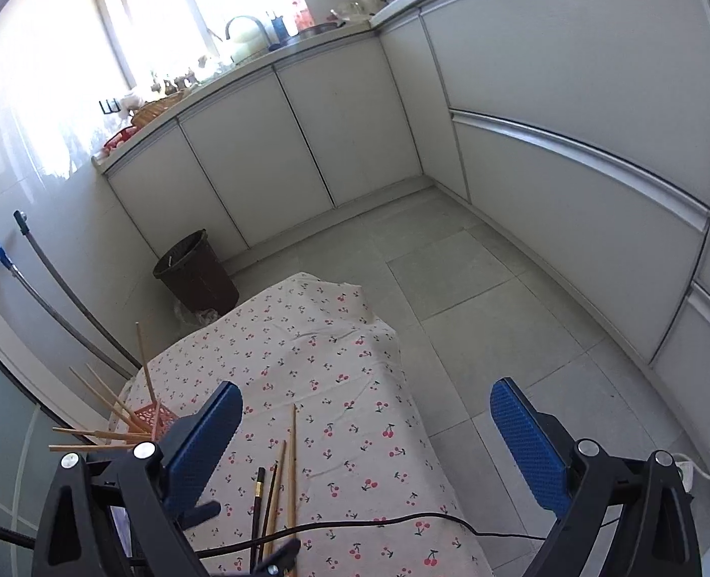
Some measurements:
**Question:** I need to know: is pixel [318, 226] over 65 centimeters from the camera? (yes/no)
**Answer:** yes

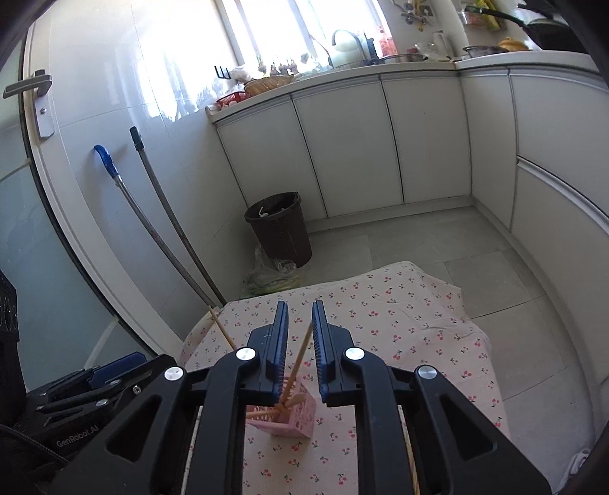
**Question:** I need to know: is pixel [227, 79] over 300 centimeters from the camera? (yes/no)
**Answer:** no

